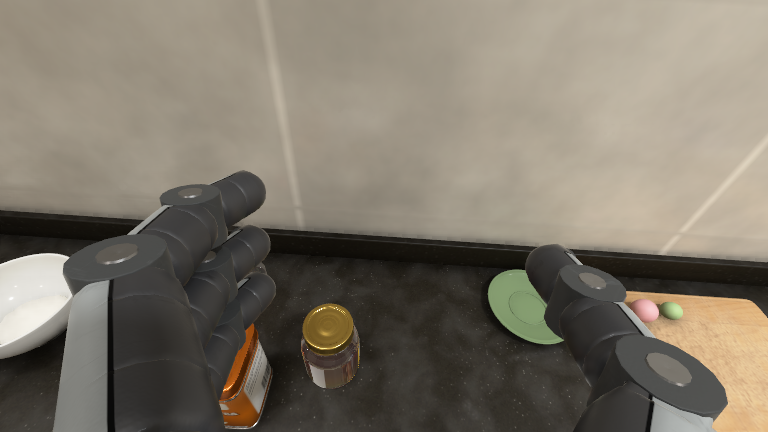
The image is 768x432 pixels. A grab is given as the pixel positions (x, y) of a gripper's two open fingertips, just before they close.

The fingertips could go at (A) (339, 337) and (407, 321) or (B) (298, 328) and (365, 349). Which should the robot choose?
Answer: B

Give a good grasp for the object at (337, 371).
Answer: [[293, 350], [366, 334]]

